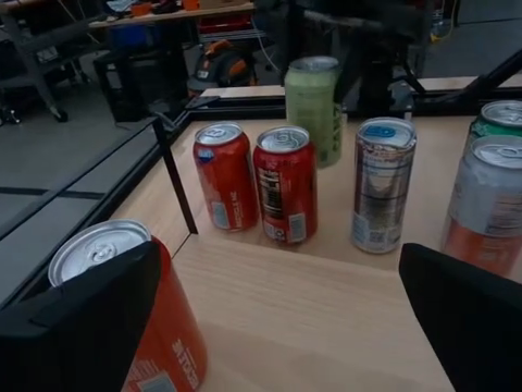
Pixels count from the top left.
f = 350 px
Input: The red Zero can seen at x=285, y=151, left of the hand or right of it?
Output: Right.
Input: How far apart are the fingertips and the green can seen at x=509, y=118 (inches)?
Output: 12.7 inches.
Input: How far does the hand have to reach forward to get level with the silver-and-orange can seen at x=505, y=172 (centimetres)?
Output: 16.7 centimetres.
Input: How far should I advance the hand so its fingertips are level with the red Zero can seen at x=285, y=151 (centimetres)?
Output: 23.8 centimetres.
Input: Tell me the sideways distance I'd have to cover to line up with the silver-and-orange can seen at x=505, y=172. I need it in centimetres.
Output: 18.6 centimetres right.
